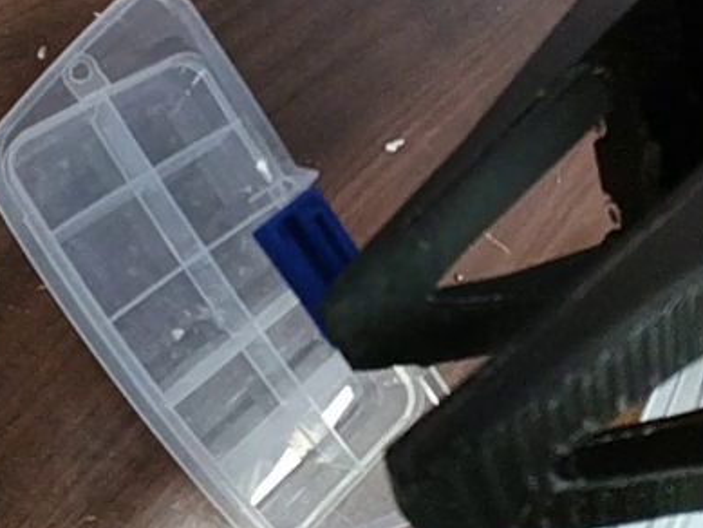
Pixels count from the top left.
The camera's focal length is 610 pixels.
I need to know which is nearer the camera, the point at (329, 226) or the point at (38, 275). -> That would be the point at (329, 226).
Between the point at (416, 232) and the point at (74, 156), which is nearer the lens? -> Should be the point at (416, 232).
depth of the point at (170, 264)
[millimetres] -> I'd estimate 166mm.
